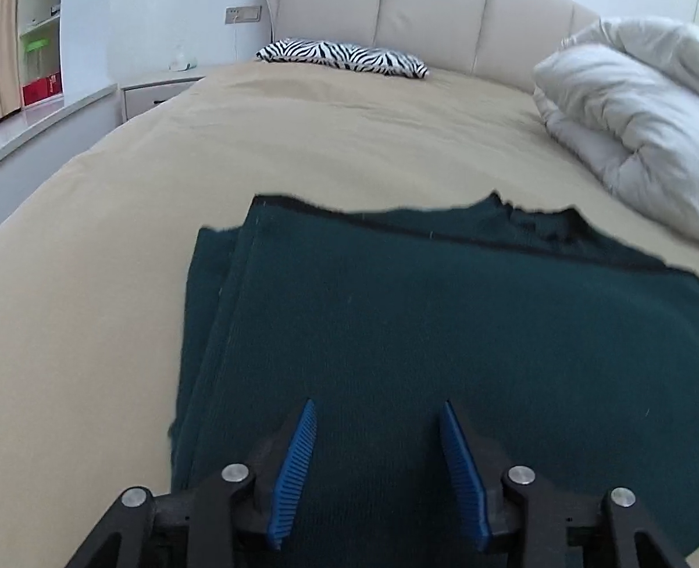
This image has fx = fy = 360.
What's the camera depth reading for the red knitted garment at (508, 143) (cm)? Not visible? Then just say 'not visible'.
not visible
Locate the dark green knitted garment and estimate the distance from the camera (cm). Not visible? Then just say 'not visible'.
(434, 353), 15.7 cm
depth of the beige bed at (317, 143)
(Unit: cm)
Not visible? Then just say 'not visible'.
38.9 cm
